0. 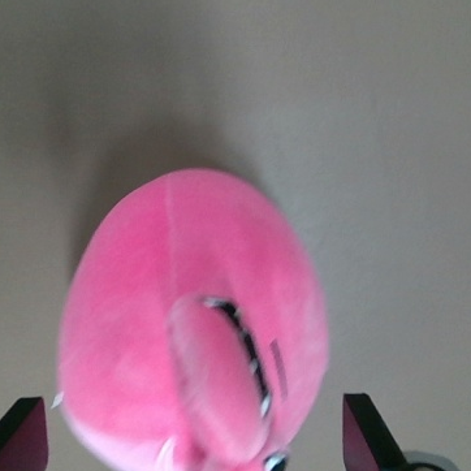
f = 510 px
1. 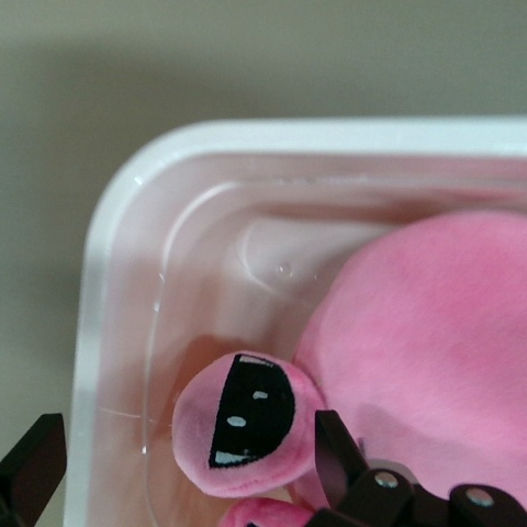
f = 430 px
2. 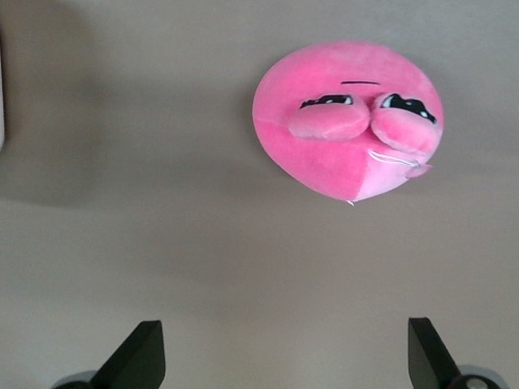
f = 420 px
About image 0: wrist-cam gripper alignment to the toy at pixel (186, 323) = Left 0.2 inches; up 0.7 inches.
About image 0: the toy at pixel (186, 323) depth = 7.5 inches.
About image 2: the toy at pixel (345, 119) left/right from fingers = Right 1.4 inches.
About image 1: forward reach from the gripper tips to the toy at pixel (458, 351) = 0.7 inches.
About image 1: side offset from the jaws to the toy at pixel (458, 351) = Right 4.5 inches.
